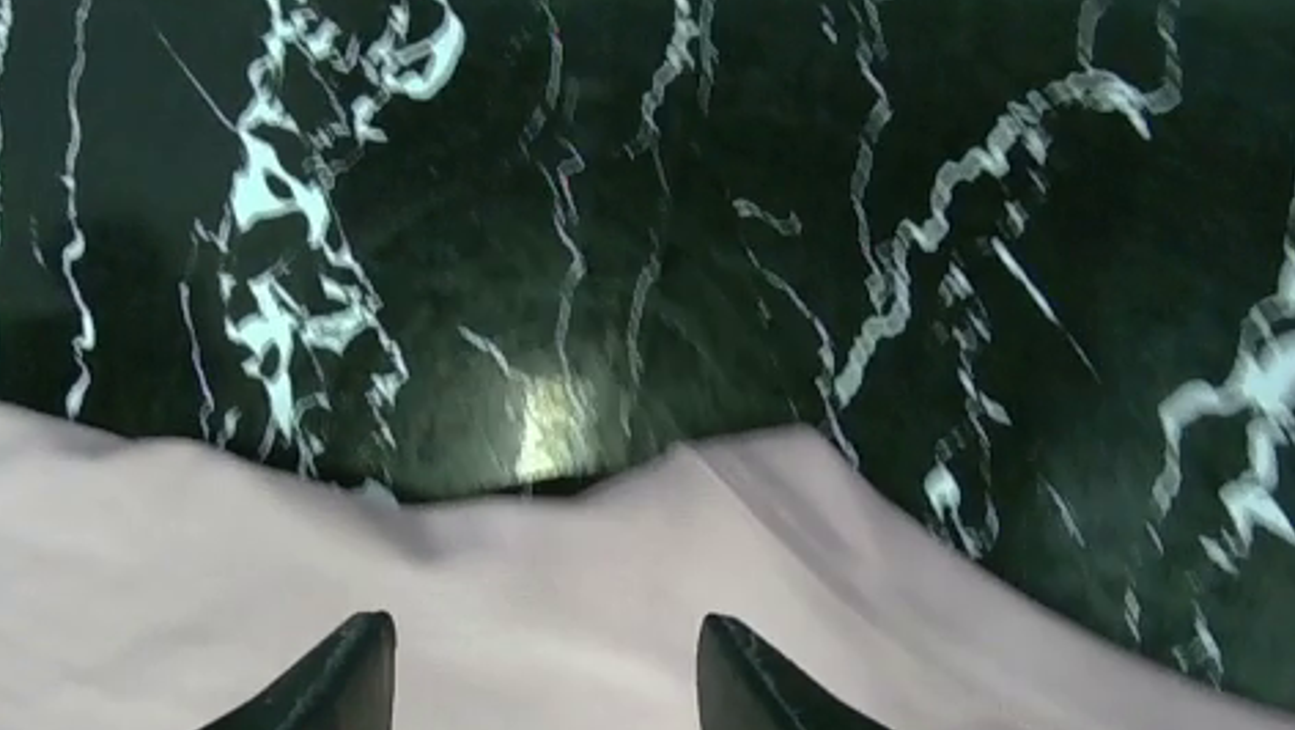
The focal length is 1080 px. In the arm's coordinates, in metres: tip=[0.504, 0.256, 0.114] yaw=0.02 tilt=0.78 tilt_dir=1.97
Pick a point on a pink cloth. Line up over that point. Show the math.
Pink cloth: at (80, 569)
Going straight down, the gripper lands at: (697, 518)
Offset right in the picture: about -0.178 m
Offset up in the picture: about -0.024 m
Picture right, in the arm's axes = (cos(yaw), sin(yaw)) = (cos(0.02), sin(0.02)) = (1.000, 0.020)
Picture up, in the arm's axes = (-sin(yaw), cos(yaw)) = (-0.020, 1.000)
Move = offset right * picture right + offset up * picture up = -0.178 * (1.000, 0.020) + (-0.024) * (-0.020, 1.000) = (-0.178, -0.028) m
New position = tip + move = (0.504, 0.256) + (-0.178, -0.028) = (0.326, 0.228) m
Length of the move = sqrt((-0.178)^2 + (-0.028)^2) = 0.180 m
Lined up to begin with (within 0.02 m)? 0.180 >= 0.02, so no
